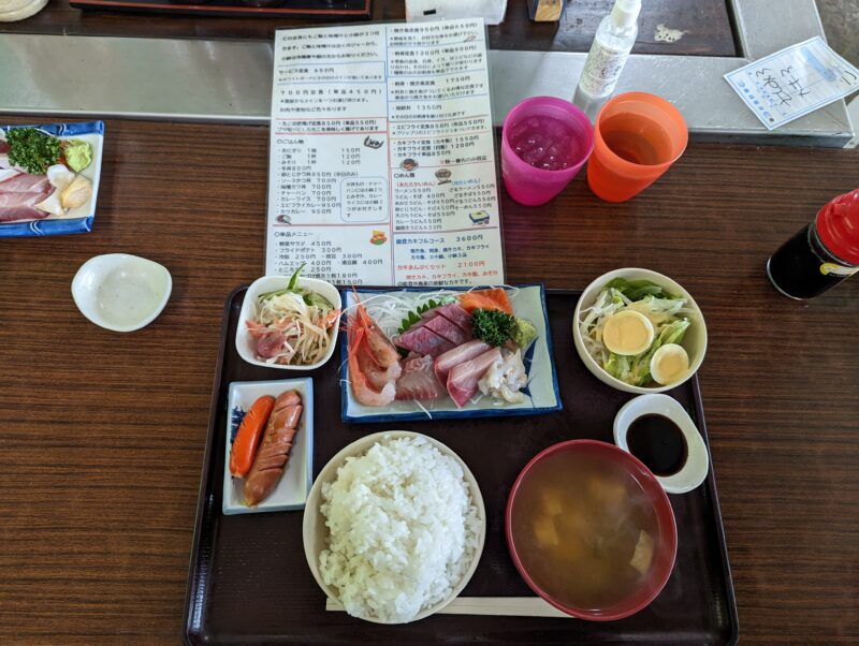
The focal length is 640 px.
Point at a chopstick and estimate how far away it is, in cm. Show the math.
Pixel: (489, 607)
Opposite edges: (325, 603), (568, 616)
Span in the image = sqrt((568 - 325)**2 + (616 - 603)**2) = 243 px
Physical span ~ 18.6 cm
Depth = focal length * physical span / span in the image = 640 * 18.6 / 243 = 49.0 cm
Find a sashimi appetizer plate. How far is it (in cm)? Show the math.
Pixel: (446, 353)
Opposite edges: (340, 355), (551, 351)
Span in the image = sqrt((551 - 340)**2 + (355 - 351)**2) = 211 px
Physical span ~ 18.3 cm
Depth = focal length * physical span / span in the image = 640 * 18.3 / 211 = 55.5 cm
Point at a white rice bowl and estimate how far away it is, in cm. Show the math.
Pixel: (398, 530)
Opposite edges: (377, 620), (420, 436)
Span in the image = sqrt((420 - 377)**2 + (620 - 436)**2) = 189 px
Physical span ~ 14.2 cm
Depth = focal length * physical span / span in the image = 640 * 14.2 / 189 = 48.1 cm
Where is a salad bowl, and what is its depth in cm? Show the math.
Pixel: (687, 340)
Opposite edges: (573, 312), (705, 344)
Span in the image = sqrt((705 - 573)**2 + (344 - 312)**2) = 136 px
Physical span ~ 11.8 cm
Depth = focal length * physical span / span in the image = 640 * 11.8 / 136 = 55.5 cm
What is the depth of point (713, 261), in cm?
62.3
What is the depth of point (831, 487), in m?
0.545
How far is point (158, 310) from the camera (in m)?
0.573
